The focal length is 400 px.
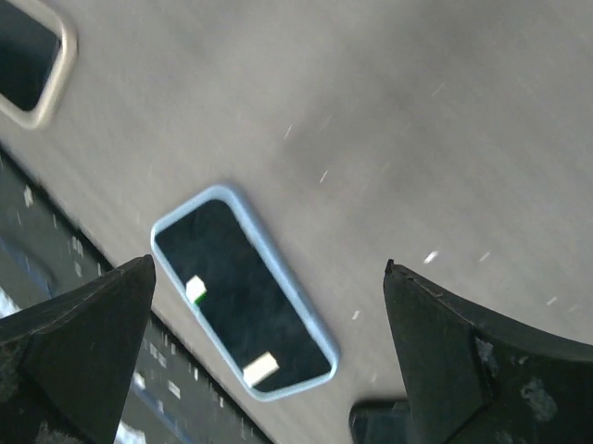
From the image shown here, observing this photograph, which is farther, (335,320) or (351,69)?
(335,320)

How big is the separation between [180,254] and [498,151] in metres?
0.206

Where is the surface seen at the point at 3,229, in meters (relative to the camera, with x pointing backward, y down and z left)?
(-0.321, 0.007, 0.247)

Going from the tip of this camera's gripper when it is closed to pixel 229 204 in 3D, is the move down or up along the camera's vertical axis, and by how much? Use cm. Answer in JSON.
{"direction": "up", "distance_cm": 2.8}

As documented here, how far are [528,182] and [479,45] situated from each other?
0.076 metres

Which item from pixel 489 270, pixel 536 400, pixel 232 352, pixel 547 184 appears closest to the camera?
pixel 536 400

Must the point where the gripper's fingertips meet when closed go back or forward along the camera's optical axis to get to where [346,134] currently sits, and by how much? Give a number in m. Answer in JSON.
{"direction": "forward", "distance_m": 0.085}

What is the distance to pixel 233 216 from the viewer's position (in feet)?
0.849

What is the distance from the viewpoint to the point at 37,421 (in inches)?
2.94

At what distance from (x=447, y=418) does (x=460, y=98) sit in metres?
0.170

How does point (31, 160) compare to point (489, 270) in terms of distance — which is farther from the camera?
point (31, 160)

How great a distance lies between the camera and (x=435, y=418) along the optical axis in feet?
0.336

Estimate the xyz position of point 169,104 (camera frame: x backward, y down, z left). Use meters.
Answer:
(-0.254, -0.076, 0.083)

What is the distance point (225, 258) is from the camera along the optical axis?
10.57 inches

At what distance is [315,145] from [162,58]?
111 millimetres

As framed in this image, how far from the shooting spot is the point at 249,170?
0.255 meters

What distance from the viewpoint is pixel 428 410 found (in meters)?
0.108

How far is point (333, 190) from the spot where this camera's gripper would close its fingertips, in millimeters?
109

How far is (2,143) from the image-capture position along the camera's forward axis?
29.7 centimetres

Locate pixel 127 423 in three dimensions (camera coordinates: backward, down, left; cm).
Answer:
(-35.5, 18.4, 15.5)

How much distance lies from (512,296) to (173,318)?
23.4 cm

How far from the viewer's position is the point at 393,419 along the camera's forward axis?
0.275 metres

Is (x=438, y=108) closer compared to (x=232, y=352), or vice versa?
(x=438, y=108)

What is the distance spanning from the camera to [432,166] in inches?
8.98

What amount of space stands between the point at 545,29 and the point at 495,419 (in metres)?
0.195

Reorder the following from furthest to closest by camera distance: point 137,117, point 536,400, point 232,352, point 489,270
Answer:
point 232,352 → point 137,117 → point 489,270 → point 536,400

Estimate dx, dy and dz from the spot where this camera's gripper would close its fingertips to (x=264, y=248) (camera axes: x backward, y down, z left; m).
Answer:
(-0.112, 0.000, 0.010)
